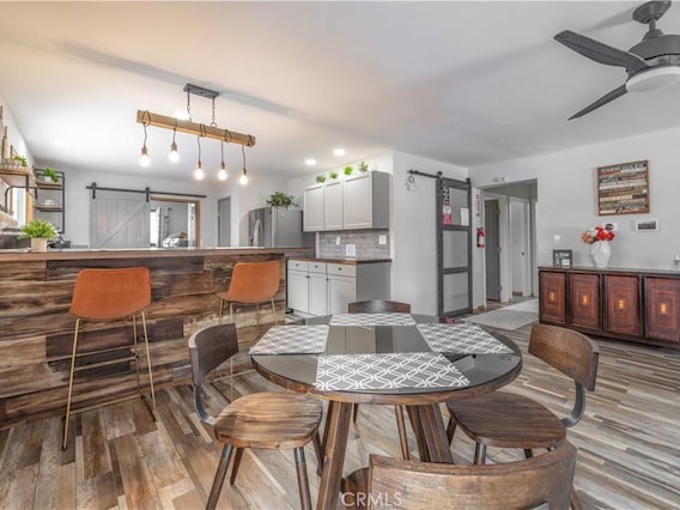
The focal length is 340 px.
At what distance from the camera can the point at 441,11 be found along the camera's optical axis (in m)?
1.89

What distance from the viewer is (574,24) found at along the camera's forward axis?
200 cm

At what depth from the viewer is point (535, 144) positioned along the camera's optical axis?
433cm

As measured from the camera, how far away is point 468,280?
18.4ft

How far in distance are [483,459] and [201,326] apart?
2.46 metres

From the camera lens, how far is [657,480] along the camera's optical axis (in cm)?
167

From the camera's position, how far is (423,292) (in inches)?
199

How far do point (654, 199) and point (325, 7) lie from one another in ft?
14.2

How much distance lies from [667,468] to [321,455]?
1.82 meters

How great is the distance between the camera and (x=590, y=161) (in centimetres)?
438

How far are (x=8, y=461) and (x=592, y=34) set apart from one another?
13.7 feet

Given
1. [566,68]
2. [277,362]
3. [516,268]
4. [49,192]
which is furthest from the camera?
[516,268]

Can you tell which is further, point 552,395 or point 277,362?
point 552,395

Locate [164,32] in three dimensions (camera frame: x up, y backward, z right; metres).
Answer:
(1.36, -2.09, -1.07)

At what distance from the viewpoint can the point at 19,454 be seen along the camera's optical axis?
6.29ft

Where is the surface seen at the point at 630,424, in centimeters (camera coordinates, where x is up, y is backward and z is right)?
(-109, -217, 188)

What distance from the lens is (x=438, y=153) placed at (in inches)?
191

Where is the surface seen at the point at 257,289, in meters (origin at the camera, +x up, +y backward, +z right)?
(-0.29, -2.87, -0.69)

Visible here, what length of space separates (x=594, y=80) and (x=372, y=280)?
9.94 ft

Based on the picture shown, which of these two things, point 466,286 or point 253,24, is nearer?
point 253,24

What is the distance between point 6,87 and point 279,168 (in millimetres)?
3447

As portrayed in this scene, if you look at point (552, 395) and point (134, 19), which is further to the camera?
point (552, 395)

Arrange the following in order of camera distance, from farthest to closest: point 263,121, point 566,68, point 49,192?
point 49,192
point 263,121
point 566,68
